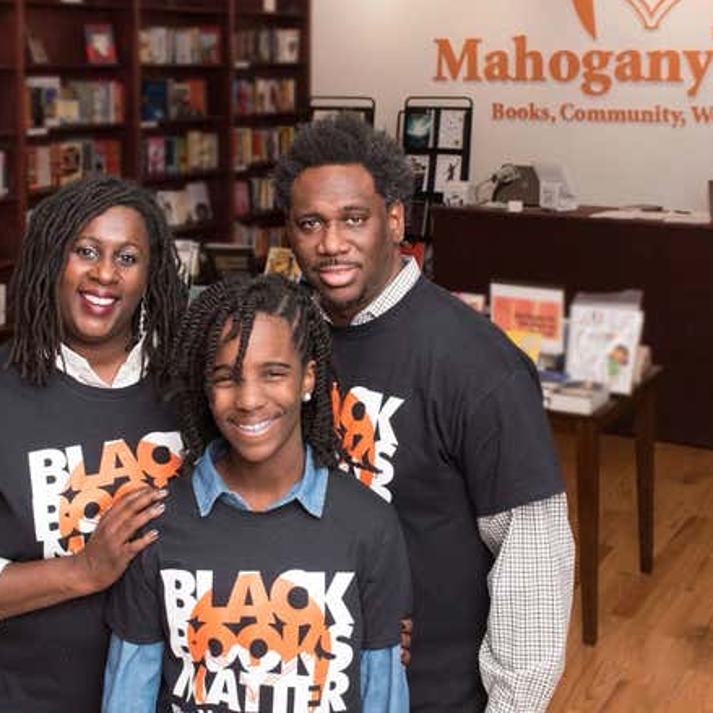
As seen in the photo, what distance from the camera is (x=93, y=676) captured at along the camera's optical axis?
174 cm

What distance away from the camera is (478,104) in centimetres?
897

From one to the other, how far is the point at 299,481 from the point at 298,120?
8552 mm

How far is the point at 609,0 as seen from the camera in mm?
8419

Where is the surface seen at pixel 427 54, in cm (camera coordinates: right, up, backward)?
(49, 208, -920)

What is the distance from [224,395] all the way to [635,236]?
5261mm

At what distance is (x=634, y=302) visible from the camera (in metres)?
4.46

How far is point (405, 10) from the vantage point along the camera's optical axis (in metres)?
9.28

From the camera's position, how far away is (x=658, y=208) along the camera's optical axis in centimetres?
787

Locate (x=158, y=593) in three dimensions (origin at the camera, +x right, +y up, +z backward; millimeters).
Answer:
(-245, -293, -1635)

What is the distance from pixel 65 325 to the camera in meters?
1.78

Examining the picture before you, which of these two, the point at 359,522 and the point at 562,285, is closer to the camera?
the point at 359,522

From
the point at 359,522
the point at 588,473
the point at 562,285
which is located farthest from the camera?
the point at 562,285

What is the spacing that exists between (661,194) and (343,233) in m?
6.91

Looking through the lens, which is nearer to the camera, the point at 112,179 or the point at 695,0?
the point at 112,179

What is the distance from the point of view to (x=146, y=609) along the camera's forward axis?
1.64 m

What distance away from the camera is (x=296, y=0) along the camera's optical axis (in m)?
9.78

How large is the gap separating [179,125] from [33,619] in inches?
304

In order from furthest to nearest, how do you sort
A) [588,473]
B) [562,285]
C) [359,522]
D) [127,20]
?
[127,20] → [562,285] → [588,473] → [359,522]

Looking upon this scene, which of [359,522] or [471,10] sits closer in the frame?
[359,522]

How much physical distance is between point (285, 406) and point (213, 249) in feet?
12.3

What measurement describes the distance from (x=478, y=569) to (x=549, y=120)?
7.22 metres

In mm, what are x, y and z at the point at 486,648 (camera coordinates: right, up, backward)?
(177, -399, -1784)
